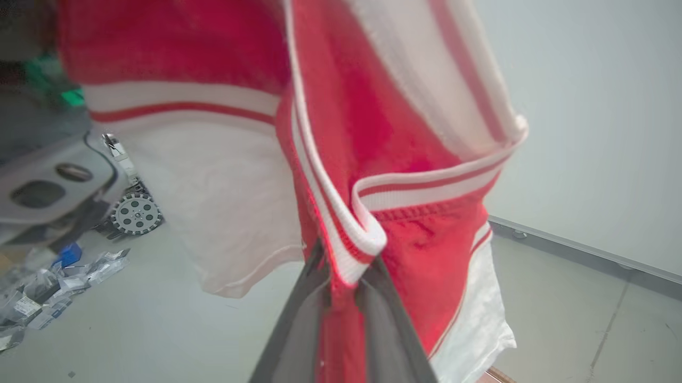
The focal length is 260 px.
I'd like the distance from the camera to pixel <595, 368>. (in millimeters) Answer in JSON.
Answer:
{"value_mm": 482}
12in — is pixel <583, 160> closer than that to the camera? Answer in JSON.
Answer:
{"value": false}
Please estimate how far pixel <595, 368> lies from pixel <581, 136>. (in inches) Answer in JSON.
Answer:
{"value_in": 18.0}
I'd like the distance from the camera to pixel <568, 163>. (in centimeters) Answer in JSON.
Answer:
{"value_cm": 54.3}
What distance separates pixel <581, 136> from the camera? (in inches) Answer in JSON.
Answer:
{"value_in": 19.9}
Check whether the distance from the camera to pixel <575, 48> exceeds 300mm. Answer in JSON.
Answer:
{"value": true}
